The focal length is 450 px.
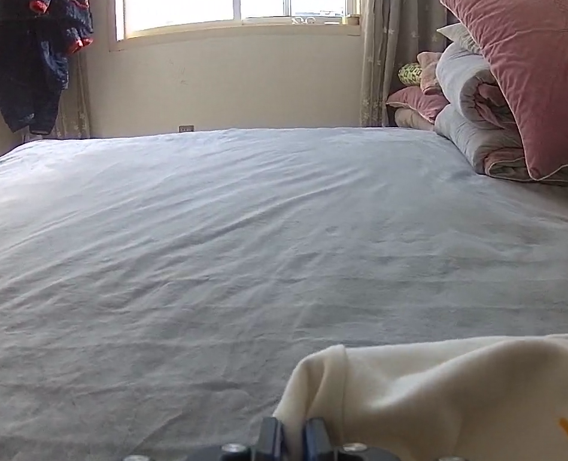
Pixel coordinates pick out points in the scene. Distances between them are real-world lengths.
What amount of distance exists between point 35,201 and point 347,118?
1.95m

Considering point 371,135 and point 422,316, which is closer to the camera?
point 422,316

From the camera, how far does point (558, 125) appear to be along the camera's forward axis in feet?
2.40

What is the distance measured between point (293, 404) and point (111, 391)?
0.704 feet

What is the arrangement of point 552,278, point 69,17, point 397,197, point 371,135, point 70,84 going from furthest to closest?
point 70,84 → point 69,17 → point 371,135 → point 397,197 → point 552,278

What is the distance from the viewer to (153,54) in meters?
2.38

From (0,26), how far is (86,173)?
5.201 feet

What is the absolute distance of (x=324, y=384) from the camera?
0.15 m

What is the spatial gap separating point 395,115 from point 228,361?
2152mm

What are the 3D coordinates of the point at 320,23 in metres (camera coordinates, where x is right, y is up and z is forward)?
(0.198, 1.201, 2.358)

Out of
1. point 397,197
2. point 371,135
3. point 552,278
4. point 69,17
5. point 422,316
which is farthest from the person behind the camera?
point 69,17

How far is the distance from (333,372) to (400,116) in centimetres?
217.4

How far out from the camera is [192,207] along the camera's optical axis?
0.71 metres

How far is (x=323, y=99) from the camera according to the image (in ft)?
8.06

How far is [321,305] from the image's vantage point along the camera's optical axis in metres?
0.41

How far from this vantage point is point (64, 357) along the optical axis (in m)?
0.34

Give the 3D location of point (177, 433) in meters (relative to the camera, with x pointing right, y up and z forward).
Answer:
(-0.070, -0.129, 0.261)

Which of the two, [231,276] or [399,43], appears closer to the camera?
[231,276]

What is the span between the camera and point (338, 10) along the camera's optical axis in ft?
7.96

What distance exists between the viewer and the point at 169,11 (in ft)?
7.82

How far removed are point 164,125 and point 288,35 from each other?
871 mm

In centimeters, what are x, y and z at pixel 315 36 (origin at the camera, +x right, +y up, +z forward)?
(17.0, 111.1, 235.8)

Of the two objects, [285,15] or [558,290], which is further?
[285,15]
